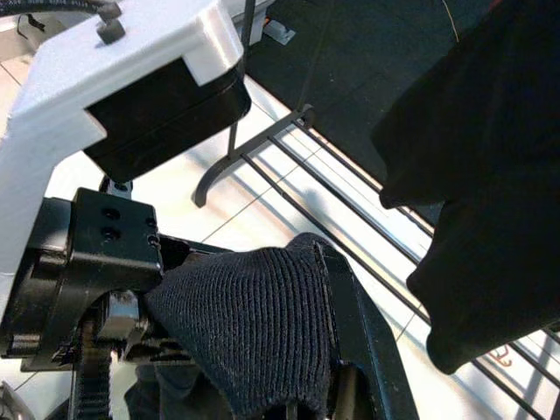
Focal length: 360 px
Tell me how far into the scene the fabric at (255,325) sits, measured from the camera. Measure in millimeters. 67 millimeters
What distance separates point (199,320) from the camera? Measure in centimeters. 7.5 centimeters
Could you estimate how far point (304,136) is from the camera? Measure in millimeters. 1111 millimeters
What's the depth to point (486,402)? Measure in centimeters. 88.2 centimeters
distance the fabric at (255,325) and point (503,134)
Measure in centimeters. 51.8 centimeters
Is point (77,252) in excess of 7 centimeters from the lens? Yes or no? yes
